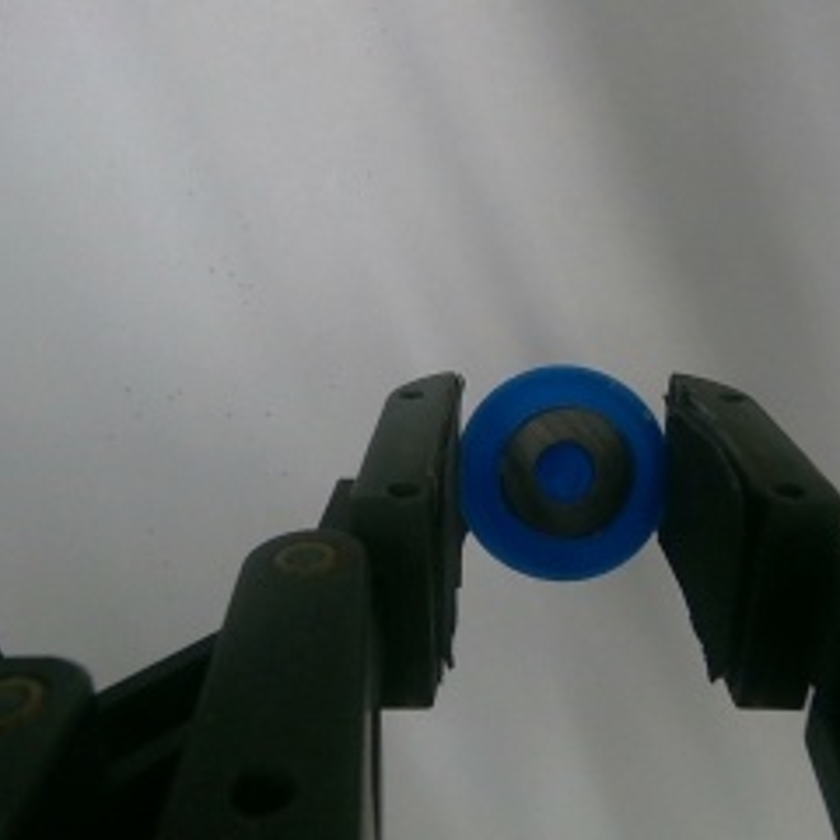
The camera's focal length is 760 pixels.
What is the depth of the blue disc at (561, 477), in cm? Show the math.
Actual size ≈ 2.5 cm
Opposite edges: (561, 369), (561, 579)
Size in the image = 579 - 369 = 210 px
Depth = focal length * actual size / size in the image = 760 * 2.5 / 210 = 9.0 cm
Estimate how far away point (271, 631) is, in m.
0.061
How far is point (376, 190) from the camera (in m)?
0.167
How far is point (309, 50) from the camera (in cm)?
16.3
